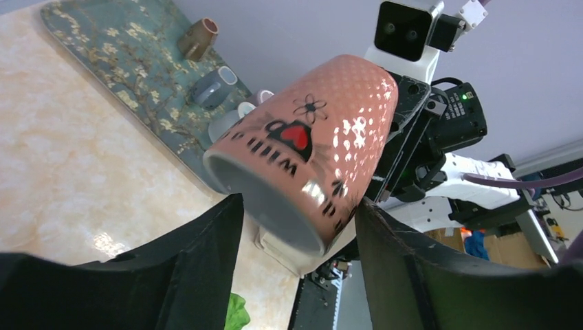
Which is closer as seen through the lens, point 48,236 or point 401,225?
point 401,225

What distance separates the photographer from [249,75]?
82.6 cm

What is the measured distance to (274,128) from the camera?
0.379 ft

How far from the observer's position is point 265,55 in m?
0.778

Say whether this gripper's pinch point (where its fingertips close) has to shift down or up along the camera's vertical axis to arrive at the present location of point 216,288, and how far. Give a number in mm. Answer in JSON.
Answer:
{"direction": "down", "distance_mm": 22}

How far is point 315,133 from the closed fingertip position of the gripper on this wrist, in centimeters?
4.6

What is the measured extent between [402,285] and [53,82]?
1.915 ft

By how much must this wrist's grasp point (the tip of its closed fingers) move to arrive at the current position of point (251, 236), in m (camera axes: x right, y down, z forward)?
(-0.093, 0.131, 0.473)

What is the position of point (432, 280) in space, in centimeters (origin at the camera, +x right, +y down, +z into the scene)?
(2.9, 2.5, 6.4)

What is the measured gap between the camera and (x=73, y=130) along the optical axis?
1.494 ft

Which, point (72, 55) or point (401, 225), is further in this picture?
point (72, 55)

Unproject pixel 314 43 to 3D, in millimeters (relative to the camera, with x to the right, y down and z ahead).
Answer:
(45, -299, 730)

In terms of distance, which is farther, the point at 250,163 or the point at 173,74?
the point at 173,74

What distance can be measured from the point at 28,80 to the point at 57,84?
0.111 ft

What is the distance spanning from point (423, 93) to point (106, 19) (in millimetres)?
626

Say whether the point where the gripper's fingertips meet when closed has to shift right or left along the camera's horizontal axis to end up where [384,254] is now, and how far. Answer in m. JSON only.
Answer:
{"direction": "right", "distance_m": 0.029}

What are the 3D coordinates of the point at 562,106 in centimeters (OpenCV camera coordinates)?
(59.2, -13.1, 65.3)

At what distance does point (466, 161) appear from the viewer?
1.358 ft

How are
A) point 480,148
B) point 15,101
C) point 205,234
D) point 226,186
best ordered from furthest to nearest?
point 480,148
point 15,101
point 226,186
point 205,234

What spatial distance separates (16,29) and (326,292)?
2.512 feet

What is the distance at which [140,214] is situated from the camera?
1.572 feet

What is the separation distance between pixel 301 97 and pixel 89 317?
0.103 metres

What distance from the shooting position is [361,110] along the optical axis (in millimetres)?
129

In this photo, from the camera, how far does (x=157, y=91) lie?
0.588 metres

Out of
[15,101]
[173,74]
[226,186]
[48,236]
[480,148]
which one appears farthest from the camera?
[480,148]

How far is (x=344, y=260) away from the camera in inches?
30.53

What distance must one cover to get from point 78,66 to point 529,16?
83.9cm
